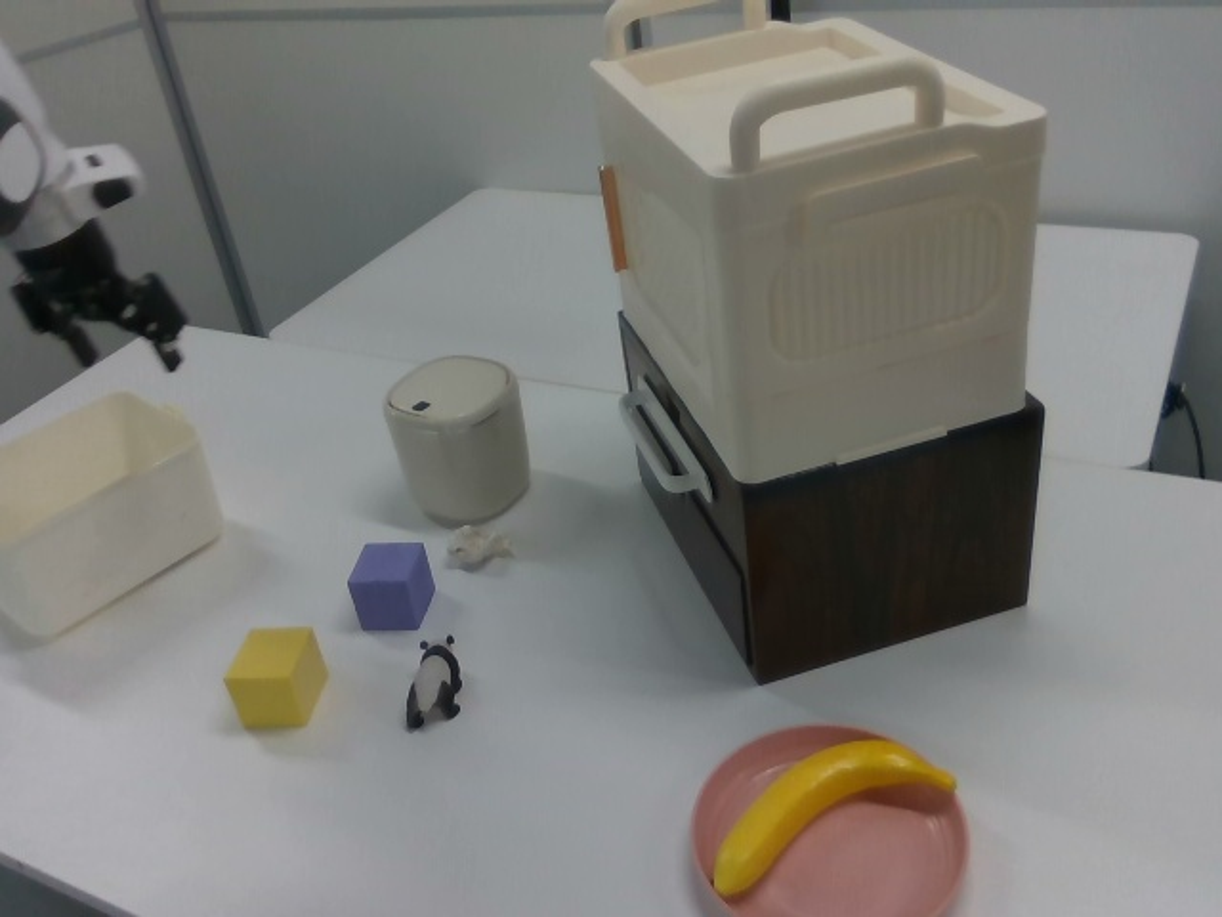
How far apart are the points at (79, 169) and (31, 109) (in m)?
0.07
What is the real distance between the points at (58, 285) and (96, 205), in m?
0.08
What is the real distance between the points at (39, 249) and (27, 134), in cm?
13.1
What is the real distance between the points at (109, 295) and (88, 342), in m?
0.11
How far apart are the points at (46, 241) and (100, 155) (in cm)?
9.0
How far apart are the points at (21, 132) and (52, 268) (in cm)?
14.4
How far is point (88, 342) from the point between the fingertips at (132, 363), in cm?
4.8
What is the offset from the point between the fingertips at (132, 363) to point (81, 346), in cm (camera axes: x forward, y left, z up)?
-0.8, 4.6, 1.6
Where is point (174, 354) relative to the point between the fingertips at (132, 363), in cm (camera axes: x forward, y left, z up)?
-2.9, -5.1, 0.7
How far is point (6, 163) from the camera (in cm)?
84.6
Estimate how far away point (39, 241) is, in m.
0.96
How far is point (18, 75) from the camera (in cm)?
89.7
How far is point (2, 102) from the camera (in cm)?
87.0
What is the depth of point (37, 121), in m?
0.92
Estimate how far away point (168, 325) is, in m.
1.05
